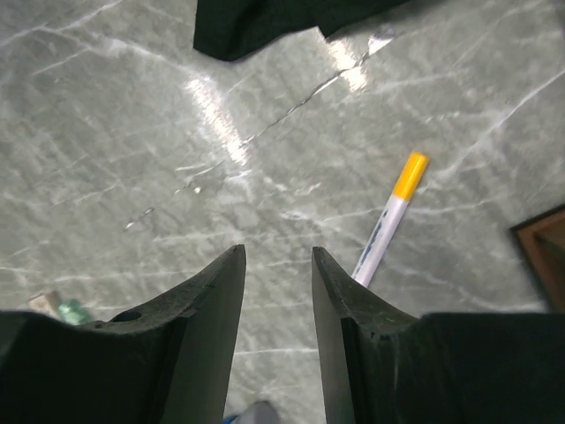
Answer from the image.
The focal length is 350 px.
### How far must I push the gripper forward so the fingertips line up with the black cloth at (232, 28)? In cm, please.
15 cm

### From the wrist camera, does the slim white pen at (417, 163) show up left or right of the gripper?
Right

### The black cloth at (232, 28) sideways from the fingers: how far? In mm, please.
Left: 33 mm

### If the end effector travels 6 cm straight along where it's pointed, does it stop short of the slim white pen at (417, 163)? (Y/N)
Y

